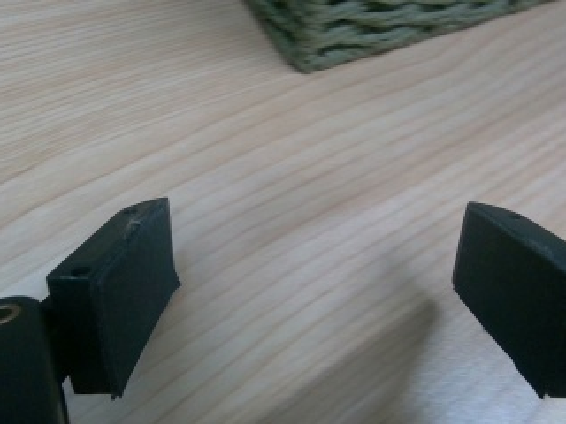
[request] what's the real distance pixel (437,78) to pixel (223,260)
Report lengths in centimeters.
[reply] 11.3 centimeters
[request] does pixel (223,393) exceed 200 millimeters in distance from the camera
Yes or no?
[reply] no
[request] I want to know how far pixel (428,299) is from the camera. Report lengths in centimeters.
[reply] 10.8 centimeters
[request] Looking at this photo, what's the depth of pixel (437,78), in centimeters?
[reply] 15.4 centimeters
